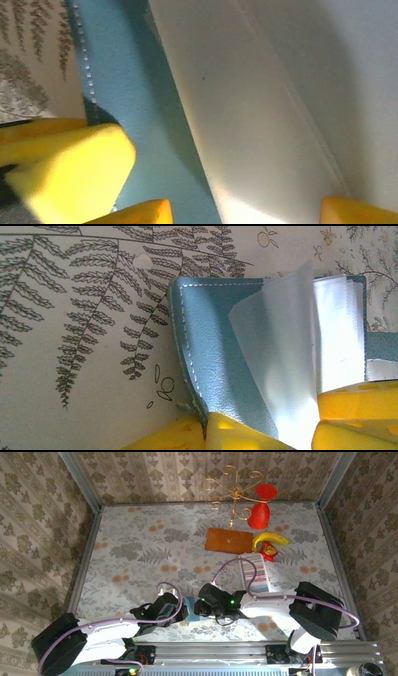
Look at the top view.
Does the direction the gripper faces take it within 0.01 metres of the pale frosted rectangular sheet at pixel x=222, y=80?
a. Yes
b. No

b

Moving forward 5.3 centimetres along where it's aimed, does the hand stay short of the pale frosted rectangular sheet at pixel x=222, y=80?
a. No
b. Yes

a

